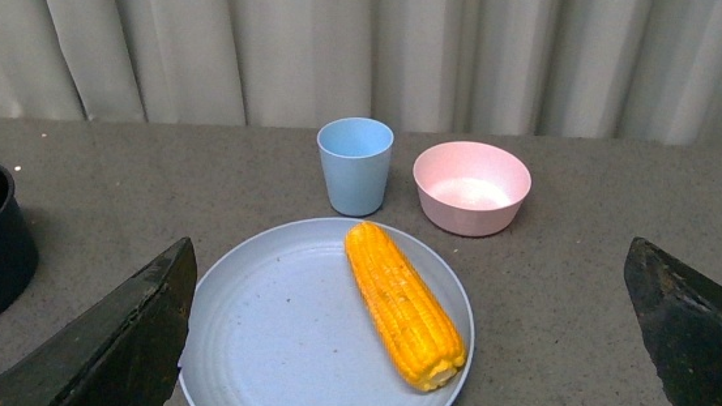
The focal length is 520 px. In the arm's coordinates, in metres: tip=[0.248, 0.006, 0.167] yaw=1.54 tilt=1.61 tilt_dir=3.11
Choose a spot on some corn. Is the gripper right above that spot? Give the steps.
Corn: pixel (404, 304)
Where the gripper would land: below the picture
Gap right in the picture ≈ 0.019 m
Gap up in the picture ≈ 0.203 m
Picture right, in the arm's axes = (cos(yaw), sin(yaw)) = (cos(1.54), sin(1.54)) = (0.031, 1.000)
Picture up, in the arm's axes = (-sin(yaw), cos(yaw)) = (-1.000, 0.031)
Move = gap right × picture right + gap up × picture up = 0.019 × (0.031, 1.000) + 0.203 × (-1.000, 0.031) = (-0.202, 0.025) m
New position = tip + move = (0.248, 0.006) + (-0.202, 0.025) = (0.046, 0.031) m
Length of the move = √((-0.202)² + 0.025²) = 0.204 m
Lined up (within 0.02 m)? 0.204 ≥ 0.02, so no
